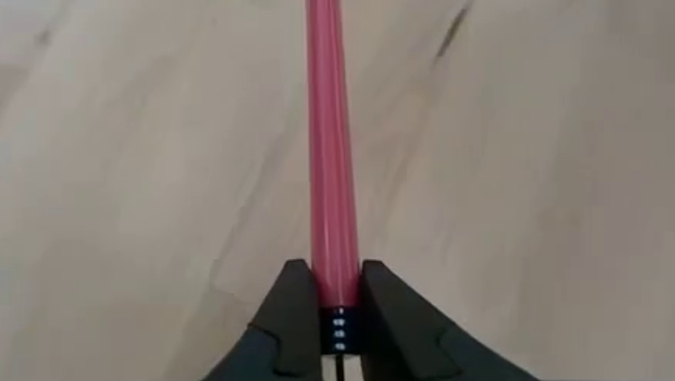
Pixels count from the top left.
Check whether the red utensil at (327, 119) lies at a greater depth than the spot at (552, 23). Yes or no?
no
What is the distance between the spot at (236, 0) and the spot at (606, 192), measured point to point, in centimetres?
about 14.7 cm
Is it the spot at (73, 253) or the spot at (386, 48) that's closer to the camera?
the spot at (73, 253)
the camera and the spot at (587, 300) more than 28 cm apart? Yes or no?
no
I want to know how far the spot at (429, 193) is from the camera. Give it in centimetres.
about 17.2 cm
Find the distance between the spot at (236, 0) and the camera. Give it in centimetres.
about 18.7 cm
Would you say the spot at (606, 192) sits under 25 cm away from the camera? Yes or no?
yes
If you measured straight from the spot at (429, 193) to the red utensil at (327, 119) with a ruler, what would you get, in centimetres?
about 6.7 cm
